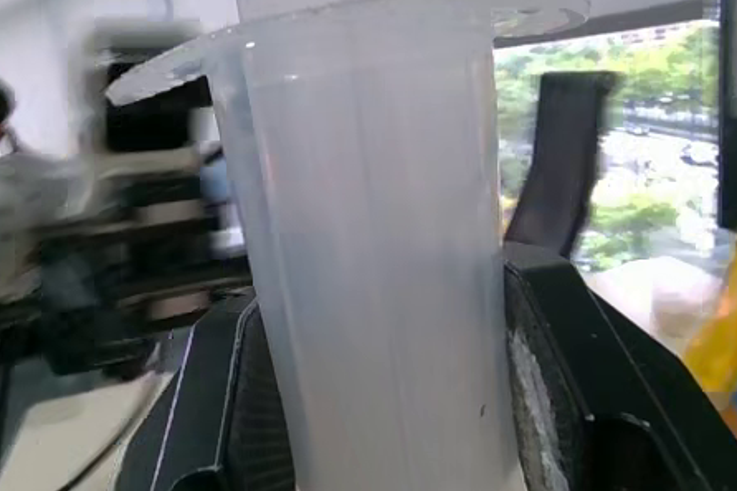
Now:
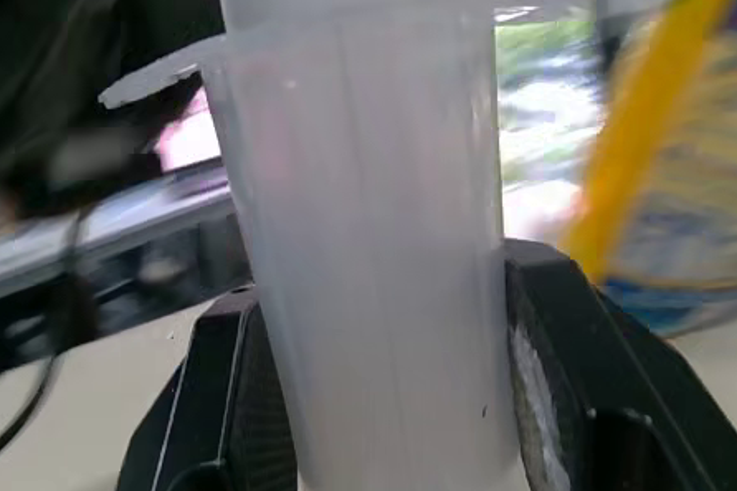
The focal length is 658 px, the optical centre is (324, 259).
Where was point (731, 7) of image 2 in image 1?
out of view
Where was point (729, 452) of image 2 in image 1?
on the gripper
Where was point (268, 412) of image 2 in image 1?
on the gripper
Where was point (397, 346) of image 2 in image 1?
moved
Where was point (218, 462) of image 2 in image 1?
on the gripper
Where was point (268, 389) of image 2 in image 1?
on the gripper
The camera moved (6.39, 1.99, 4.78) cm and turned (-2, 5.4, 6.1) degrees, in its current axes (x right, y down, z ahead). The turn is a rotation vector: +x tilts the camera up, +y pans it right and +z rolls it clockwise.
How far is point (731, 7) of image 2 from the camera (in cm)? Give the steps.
In image 1: out of view, so can't triangulate
Depth ≈ 29.3 cm
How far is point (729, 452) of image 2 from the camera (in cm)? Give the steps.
In image 1: it moves with the camera, so can't triangulate
Depth ≈ 6.6 cm
